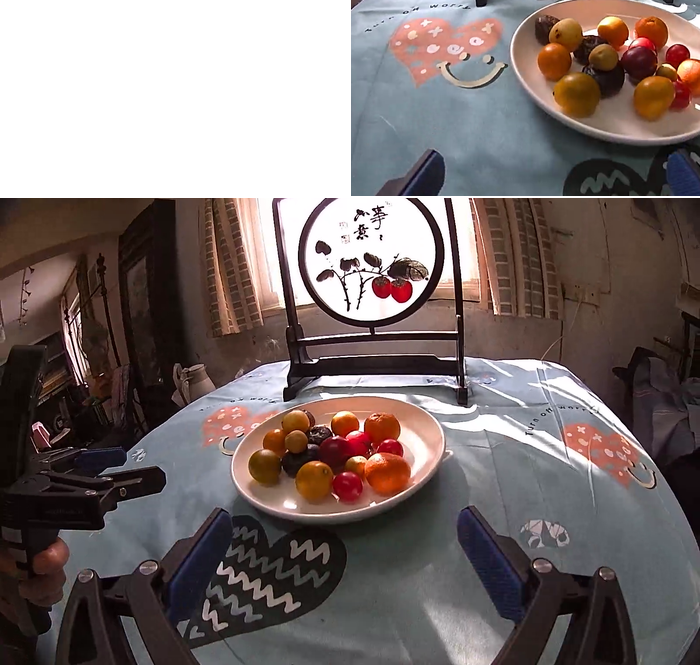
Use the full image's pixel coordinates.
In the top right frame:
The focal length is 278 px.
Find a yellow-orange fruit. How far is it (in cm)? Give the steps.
Position in the image: (566, 34)
Endpoints: (553, 26), (582, 41)
Size in pixels = √((582 - 553)² + (41 - 26)²) = 33 px
Physical size ≈ 3.5 cm
Distance from the camera = focal length · physical size / size in pixels = 278 · 3.5 / 33 = 29.5 cm
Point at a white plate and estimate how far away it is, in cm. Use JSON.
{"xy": [645, 139], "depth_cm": 20.2}
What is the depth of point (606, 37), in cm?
32.5
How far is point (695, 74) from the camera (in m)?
0.262
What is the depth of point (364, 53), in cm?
30.2
